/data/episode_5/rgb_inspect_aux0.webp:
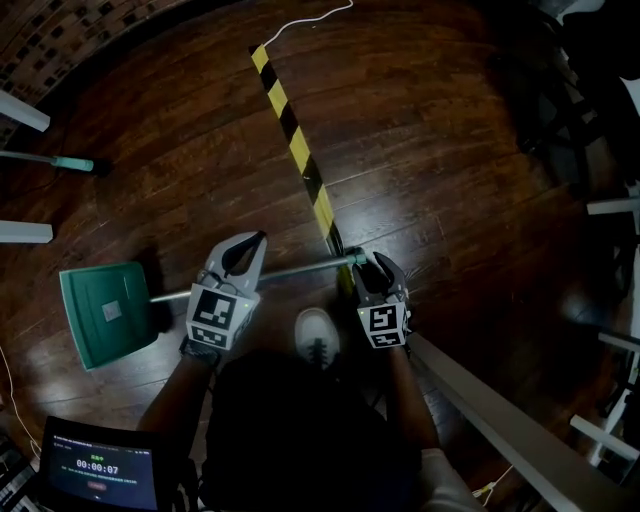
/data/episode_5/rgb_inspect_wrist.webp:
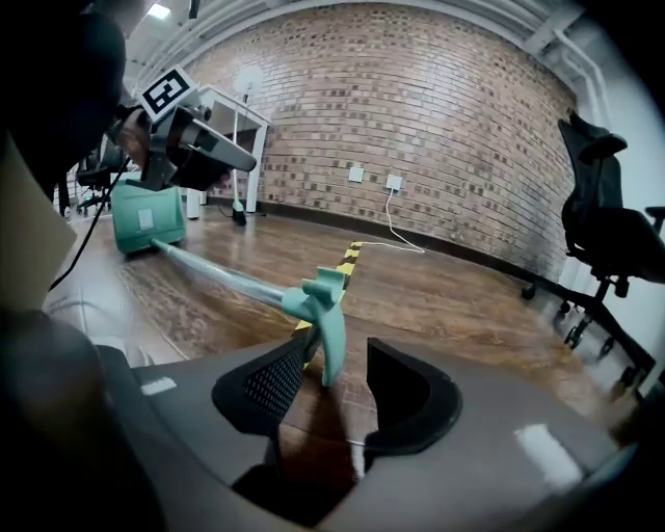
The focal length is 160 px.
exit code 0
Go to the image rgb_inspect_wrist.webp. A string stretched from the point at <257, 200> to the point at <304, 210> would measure 44.5 cm.
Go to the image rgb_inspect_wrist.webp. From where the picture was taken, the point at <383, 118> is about 79.7 cm away.
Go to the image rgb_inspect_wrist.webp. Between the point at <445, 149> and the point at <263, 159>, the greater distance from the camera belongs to the point at <263, 159>.
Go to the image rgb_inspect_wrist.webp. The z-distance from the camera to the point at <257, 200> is 119.1 cm.
